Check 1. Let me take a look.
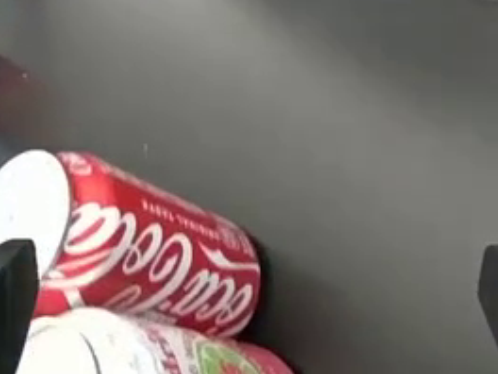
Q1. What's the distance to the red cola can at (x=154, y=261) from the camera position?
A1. About 9 in from the camera.

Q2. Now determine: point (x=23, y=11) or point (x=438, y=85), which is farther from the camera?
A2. That would be point (x=23, y=11).

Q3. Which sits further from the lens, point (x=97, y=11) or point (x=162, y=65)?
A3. Farther: point (x=97, y=11)

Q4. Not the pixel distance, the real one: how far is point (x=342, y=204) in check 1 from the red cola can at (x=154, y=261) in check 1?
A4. About 4 in apart.

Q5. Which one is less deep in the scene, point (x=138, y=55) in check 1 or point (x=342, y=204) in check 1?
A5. Point (x=342, y=204) in check 1.

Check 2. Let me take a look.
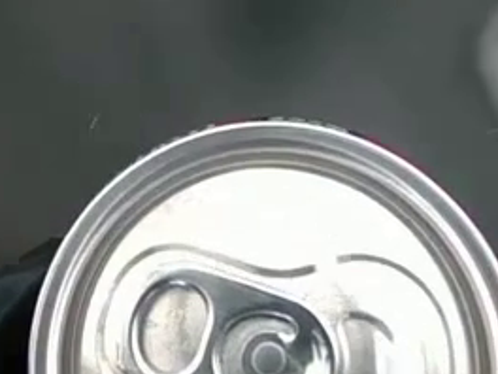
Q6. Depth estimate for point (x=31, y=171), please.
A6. 10 in or so.

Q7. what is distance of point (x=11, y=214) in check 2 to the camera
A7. 10 in or so.

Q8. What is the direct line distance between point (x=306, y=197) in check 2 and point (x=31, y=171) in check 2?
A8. Somewhere around 8 in.

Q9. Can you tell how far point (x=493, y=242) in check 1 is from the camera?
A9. It's about 10 in away.

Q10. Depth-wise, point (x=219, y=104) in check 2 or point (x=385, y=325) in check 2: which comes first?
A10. Point (x=385, y=325) in check 2 is in front.

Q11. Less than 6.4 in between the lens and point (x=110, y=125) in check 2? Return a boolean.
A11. False

